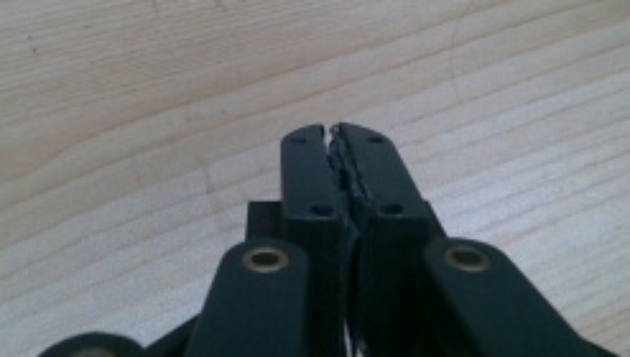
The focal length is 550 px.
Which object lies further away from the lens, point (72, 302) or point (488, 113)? point (488, 113)
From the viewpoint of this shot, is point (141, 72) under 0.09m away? no
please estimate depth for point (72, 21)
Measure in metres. 0.175
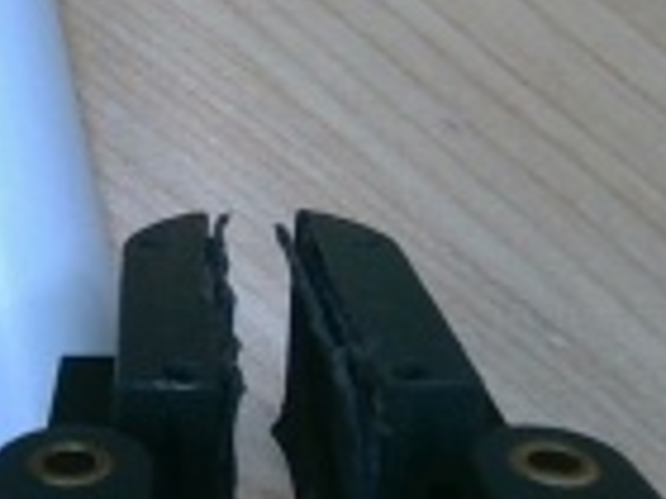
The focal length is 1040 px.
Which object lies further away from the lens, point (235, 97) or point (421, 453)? point (235, 97)
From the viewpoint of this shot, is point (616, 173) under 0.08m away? no
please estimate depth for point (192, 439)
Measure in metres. 0.076
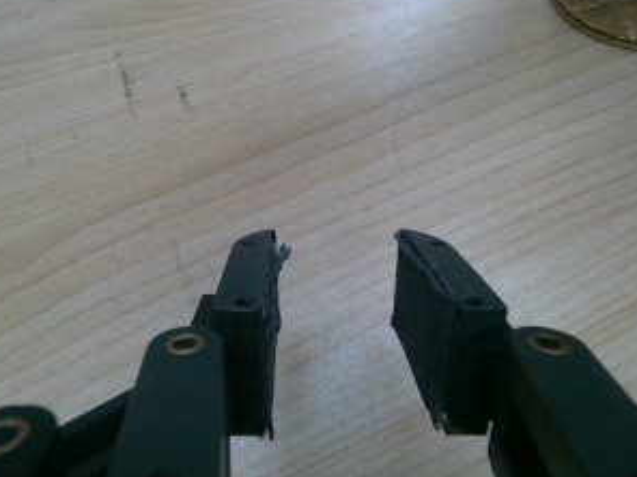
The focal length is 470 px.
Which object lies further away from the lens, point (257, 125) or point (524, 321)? point (257, 125)
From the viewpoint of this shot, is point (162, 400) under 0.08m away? yes
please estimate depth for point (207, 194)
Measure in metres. 0.158
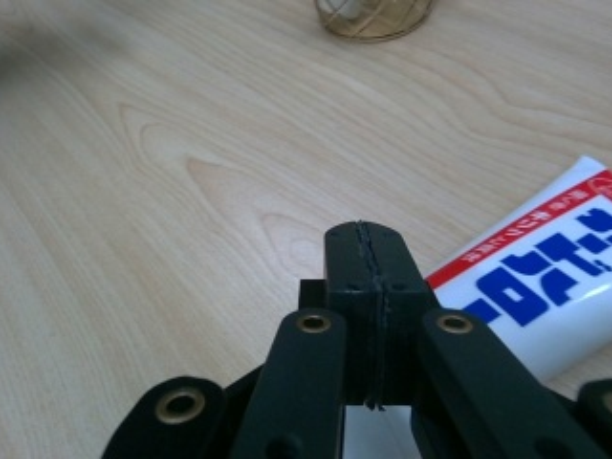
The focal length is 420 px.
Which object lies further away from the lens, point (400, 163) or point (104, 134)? point (104, 134)
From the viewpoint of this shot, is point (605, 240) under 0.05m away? no
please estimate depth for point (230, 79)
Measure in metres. 0.240
